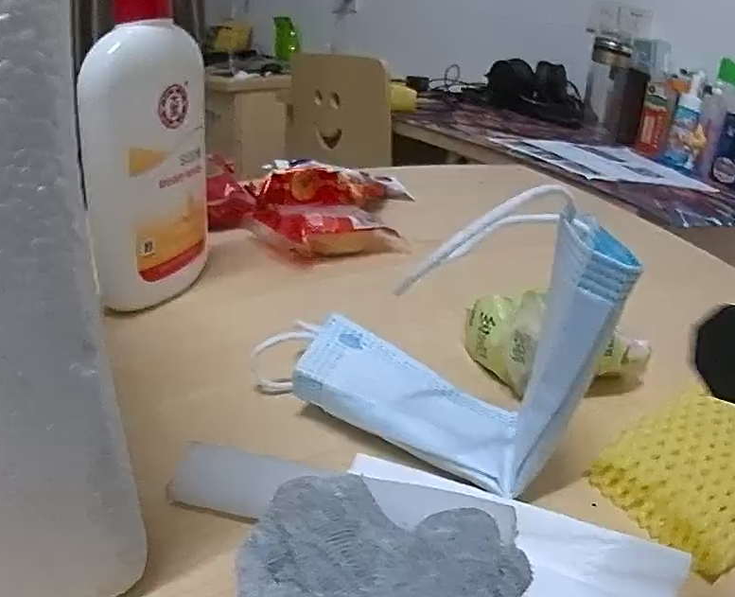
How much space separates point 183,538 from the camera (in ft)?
0.517

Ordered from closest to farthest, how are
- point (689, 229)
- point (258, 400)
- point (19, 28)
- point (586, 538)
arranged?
point (19, 28), point (586, 538), point (258, 400), point (689, 229)

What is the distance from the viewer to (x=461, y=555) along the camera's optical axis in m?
0.108

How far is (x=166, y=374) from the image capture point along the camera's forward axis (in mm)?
236

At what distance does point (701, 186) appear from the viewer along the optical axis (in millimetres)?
835

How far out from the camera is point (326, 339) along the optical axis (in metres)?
0.216

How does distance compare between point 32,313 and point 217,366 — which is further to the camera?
point 217,366

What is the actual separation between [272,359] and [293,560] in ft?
0.438

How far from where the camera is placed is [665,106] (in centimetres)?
101.7

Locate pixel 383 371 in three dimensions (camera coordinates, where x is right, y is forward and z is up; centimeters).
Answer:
(0.6, 20.6, -2.6)

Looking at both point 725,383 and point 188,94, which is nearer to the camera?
point 725,383

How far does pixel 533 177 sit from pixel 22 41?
624mm

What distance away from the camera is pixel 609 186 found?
0.667 m

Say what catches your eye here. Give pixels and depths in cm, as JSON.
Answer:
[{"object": "pump lotion bottle", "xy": [144, 131], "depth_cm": 25.0}, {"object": "white folded cloth", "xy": [593, 595], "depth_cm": 14.4}]

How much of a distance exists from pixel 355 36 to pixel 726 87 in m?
1.372

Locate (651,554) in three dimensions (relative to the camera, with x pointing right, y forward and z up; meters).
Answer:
(0.090, 0.153, -0.074)

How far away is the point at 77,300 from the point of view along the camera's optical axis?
0.333 feet

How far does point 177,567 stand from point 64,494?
0.051 m
